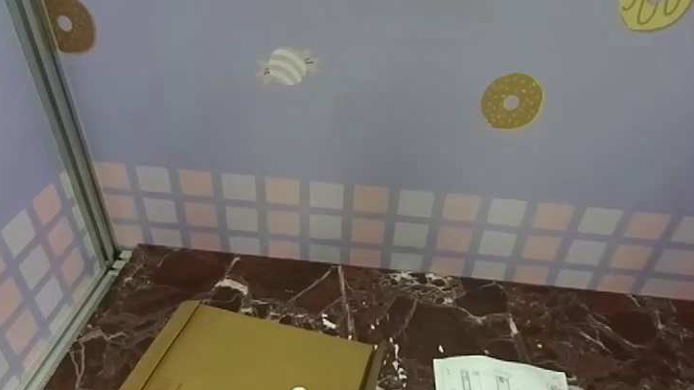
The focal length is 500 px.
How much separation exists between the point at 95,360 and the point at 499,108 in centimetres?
72.7

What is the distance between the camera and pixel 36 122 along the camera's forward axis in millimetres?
776

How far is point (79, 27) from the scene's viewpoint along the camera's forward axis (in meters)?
0.764

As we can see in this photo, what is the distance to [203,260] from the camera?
953 millimetres

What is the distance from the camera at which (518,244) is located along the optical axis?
903 mm

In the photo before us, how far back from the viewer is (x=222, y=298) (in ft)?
2.863

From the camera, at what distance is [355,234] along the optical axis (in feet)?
3.037

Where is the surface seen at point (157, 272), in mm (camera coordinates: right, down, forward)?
(-354, 146, 921)

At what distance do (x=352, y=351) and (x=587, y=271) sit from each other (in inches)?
18.51

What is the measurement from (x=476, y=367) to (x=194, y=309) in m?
0.476

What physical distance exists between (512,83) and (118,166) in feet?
2.203

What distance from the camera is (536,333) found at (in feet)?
2.767

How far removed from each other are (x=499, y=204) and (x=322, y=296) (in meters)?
0.345

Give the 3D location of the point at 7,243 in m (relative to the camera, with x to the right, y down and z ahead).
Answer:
(-0.503, 0.072, 0.732)

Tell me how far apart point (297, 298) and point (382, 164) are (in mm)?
278

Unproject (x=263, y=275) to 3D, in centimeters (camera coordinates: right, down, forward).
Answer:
(-15.7, 15.0, 92.5)

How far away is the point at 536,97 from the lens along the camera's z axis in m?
0.765

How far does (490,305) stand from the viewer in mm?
888
